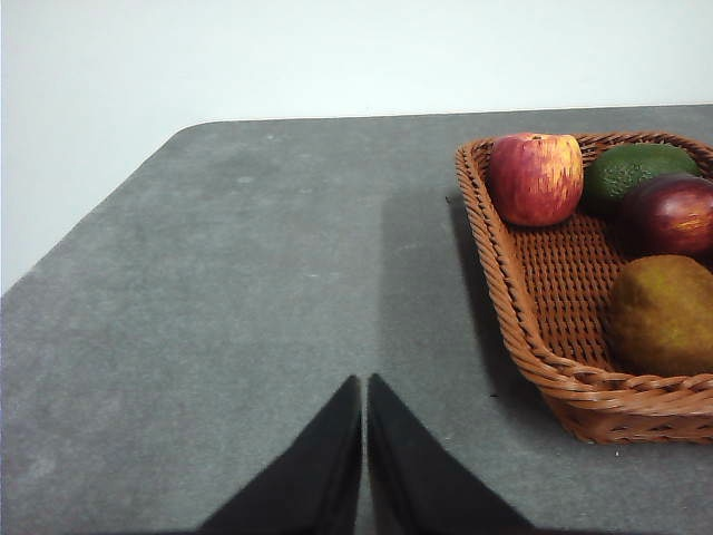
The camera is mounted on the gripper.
Is the wicker basket at (524, 323) located more distant from the camera compared to the point at (446, 36)? Write 1 for yes and 0 for no. Answer: 0
Camera-to-point at (396, 155) range, in cm? Tell me briefly. Answer: Maybe 58.3cm.
Given the point at (621, 501) and the point at (431, 169), return the one farther from the camera. Answer in a sentence. Answer: The farther one is the point at (431, 169).
In this image, which is closer: the point at (133, 463) or the point at (477, 304)? Answer in a sentence. Answer: The point at (133, 463) is closest.
How far is the point at (396, 155) from the wicker basket at (524, 323), in cm? Tell me briefly. Answer: 39.1cm
